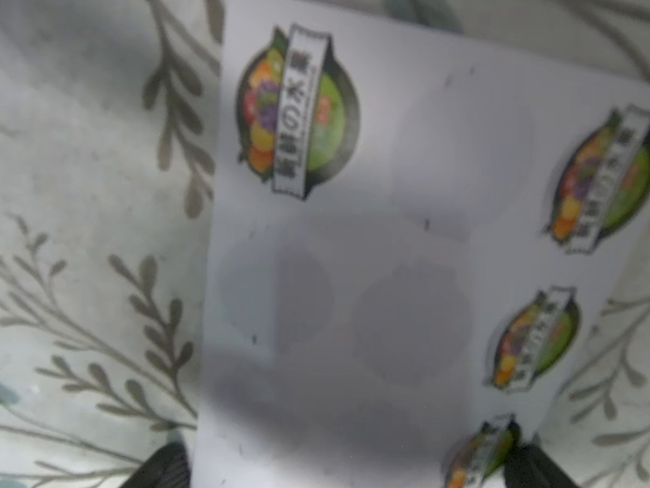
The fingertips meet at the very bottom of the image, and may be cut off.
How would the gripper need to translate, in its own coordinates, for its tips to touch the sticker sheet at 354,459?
1 millimeter to the left, then 10 millimeters up, then 5 millimeters back

